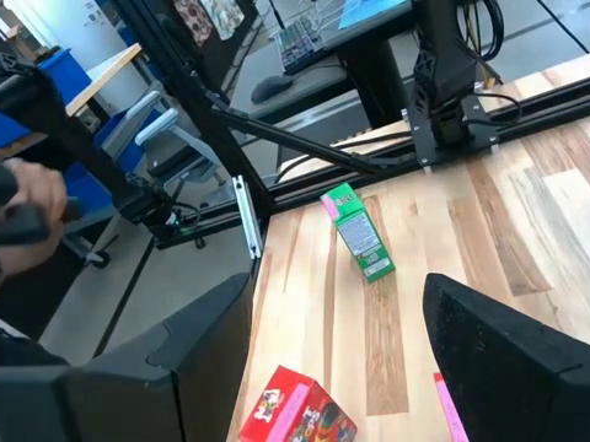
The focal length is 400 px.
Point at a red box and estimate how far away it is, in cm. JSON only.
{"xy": [296, 415], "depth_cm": 33.9}
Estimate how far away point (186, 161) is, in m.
2.286
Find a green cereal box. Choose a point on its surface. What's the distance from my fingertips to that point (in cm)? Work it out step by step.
Where the fingertips would meet: pixel (340, 291), depth ~ 10.9 cm
Green cereal box: pixel (343, 204), depth ~ 51.4 cm
Ahead = object depth - fingertip depth = 51.4 - 10.9 = 40.5 cm
Right of the fingertips ~ 4.3 cm
Down from the fingertips ~ -4.4 cm
Total distance = sqrt(ahead**2 + right**2 + down**2) = sqrt(40.5**2 + 4.3**2 + (-4.4)**2) = 41.0 cm
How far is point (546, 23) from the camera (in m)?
2.501
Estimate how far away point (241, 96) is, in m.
1.277
